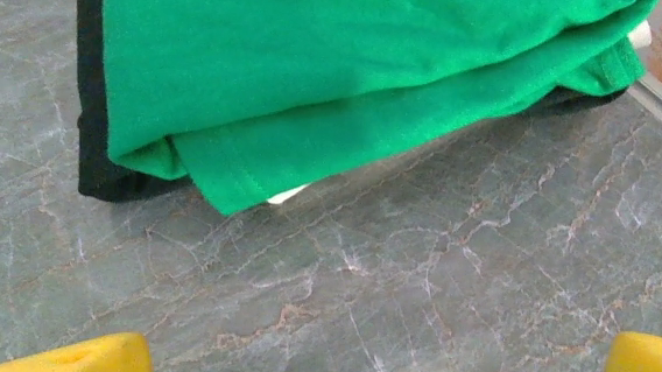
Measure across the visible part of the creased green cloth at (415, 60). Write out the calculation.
Physical size ≈ 19.1 cm
Endpoints: (105, 60), (638, 60)
Apparent size = 638 - 105 = 533 px
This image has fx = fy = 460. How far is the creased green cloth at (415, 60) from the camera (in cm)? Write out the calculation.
Distance from the camera = focal length × physical size / apparent size = 460 × 19.1 / 533 = 16.5 cm
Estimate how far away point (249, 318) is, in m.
0.16
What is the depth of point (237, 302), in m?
0.16
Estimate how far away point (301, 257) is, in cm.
17.4
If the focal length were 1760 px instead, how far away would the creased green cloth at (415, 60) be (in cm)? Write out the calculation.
Distance from the camera = focal length × physical size / apparent size = 1760 × 19.1 / 533 = 63.1 cm
